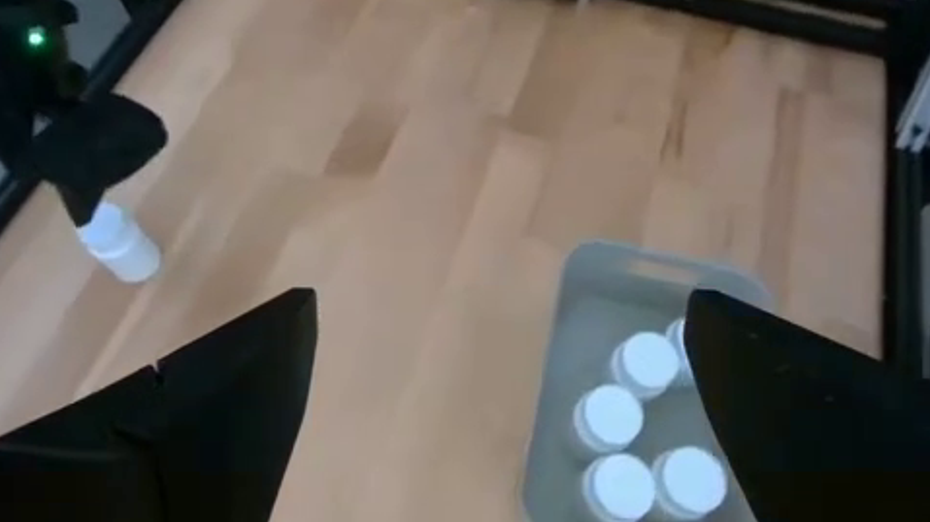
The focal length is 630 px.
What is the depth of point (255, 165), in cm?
58.0
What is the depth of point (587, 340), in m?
0.485
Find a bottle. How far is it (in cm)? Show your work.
Location: (113, 237)
Endpoints: (102, 263), (138, 227)
Size in the image = sqrt((138 - 102)**2 + (263 - 227)**2) = 51 px
Actual size ~ 3.7 cm
Depth = focal length * actual size / size in the image = 630 * 3.7 / 51 = 45.7 cm
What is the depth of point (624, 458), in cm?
37.4
